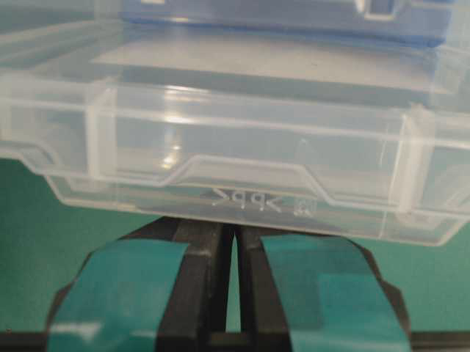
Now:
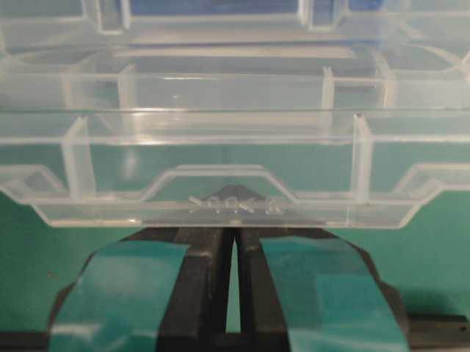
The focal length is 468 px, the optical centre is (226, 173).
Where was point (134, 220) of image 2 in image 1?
moved
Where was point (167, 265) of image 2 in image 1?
moved
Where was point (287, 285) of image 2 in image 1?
on the gripper
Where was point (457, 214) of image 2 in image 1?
out of view
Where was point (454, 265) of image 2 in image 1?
out of view
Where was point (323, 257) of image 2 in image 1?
on the gripper
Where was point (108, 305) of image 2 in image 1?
on the gripper
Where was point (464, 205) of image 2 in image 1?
out of view
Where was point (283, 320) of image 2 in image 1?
on the gripper
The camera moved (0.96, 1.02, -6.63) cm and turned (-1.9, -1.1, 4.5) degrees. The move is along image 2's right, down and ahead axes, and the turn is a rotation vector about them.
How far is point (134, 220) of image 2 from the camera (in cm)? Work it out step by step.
Match in image 1: it moved, so can't triangulate
Estimated depth: about 10.6 cm
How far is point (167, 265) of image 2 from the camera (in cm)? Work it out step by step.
Match in image 1: it moved, so can't triangulate
Estimated depth: about 8.2 cm
